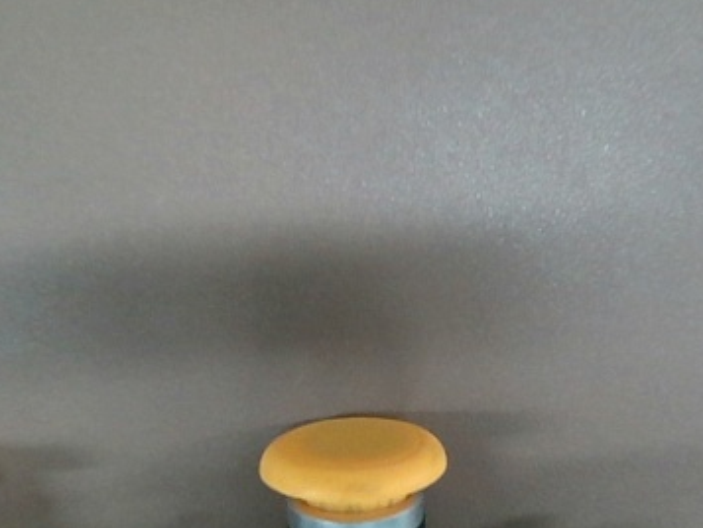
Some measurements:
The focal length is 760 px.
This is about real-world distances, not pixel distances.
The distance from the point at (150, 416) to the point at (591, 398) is 0.106m.
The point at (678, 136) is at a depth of 0.172m.
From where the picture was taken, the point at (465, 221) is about 0.178m away.
